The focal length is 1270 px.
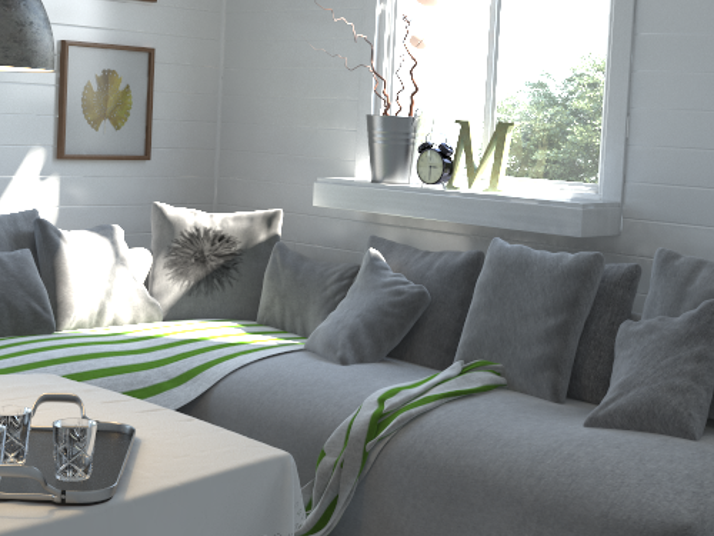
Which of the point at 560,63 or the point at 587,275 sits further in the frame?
the point at 560,63

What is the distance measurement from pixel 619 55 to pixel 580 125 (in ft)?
1.21

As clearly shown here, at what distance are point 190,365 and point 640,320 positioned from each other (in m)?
1.77

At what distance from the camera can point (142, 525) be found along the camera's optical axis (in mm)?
2656

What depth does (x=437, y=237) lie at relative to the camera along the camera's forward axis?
5.86 m

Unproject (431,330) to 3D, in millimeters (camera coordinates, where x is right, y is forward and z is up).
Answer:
(303, 5200, -254)

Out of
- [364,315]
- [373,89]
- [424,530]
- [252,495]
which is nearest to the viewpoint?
[252,495]

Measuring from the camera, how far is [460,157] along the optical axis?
5620mm

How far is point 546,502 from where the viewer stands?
386cm

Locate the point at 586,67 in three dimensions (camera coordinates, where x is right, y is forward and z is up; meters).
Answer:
(0.97, 5.36, 0.85)

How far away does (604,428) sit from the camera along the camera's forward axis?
424 centimetres

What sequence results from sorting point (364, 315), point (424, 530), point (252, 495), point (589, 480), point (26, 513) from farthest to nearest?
point (364, 315) > point (424, 530) > point (589, 480) > point (252, 495) > point (26, 513)

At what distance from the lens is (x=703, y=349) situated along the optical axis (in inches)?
169

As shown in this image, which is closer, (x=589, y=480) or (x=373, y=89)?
(x=589, y=480)

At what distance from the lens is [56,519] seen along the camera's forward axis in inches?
97.9

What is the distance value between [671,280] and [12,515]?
2.78 m

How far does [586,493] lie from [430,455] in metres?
0.58

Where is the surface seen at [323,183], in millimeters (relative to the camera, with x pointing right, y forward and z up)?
(-158, 5934, 397)

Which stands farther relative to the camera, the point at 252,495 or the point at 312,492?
the point at 312,492

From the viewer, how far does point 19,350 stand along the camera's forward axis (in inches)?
193

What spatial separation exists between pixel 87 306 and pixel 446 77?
1.94 meters

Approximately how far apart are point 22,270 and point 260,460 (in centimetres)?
259

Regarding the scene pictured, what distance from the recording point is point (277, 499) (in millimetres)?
2993
